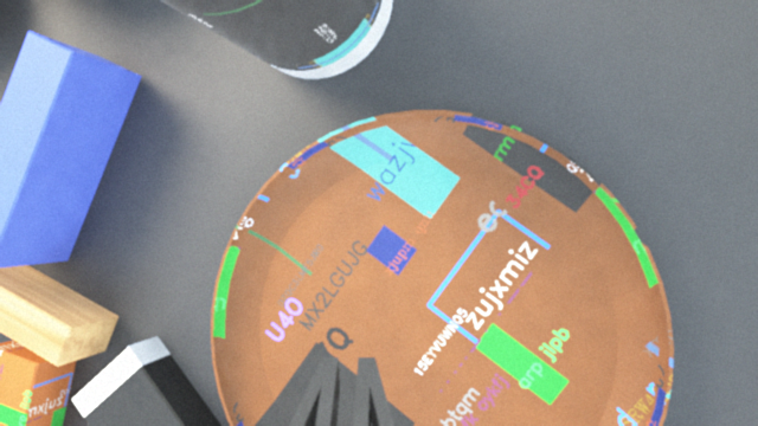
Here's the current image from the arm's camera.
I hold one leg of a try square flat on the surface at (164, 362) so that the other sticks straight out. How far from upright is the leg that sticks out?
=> 90°
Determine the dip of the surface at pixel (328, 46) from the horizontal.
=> 90°
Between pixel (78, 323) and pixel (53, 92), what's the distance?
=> 10 centimetres
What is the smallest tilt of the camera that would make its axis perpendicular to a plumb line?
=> 76°
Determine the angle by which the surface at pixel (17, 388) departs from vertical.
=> 90°
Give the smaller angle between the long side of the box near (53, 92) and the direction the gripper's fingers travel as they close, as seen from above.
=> 64°
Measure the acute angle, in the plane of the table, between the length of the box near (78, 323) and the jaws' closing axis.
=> 25°
